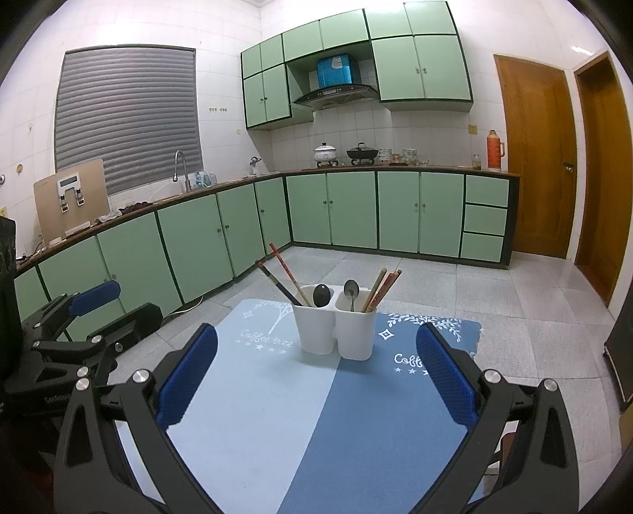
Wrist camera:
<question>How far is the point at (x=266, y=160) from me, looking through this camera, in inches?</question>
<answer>Estimated at 110.4 in.</answer>
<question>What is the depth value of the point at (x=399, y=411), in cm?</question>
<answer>The camera is 31.1 cm from the point at (x=399, y=411).</answer>
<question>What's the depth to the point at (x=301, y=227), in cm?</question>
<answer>Roughly 245.1 cm.</answer>
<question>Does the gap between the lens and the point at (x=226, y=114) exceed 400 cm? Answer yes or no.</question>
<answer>No</answer>
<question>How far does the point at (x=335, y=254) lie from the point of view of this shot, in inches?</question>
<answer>The point at (x=335, y=254) sits about 88.8 in away.</answer>
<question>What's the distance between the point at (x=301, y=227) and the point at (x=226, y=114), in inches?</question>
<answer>It comes to 59.4 in.</answer>
